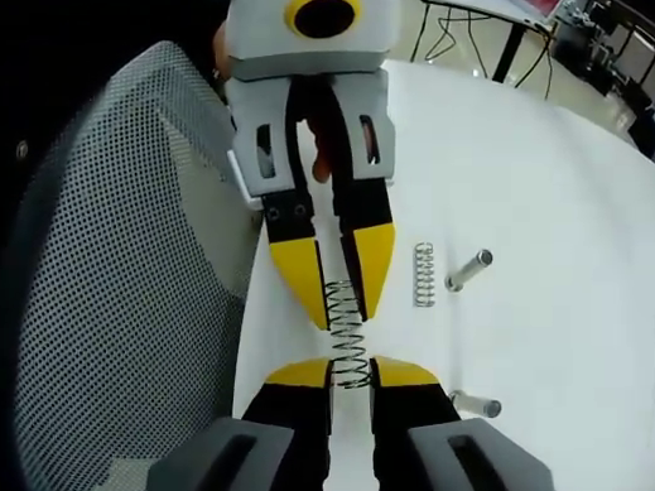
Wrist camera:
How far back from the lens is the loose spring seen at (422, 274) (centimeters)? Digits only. 20.8
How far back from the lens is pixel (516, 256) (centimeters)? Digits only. 21.1
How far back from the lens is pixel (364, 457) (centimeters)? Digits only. 14.8
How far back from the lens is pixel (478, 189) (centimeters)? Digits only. 24.6
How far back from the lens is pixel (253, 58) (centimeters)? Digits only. 8.8
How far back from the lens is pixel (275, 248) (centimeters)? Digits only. 12.0
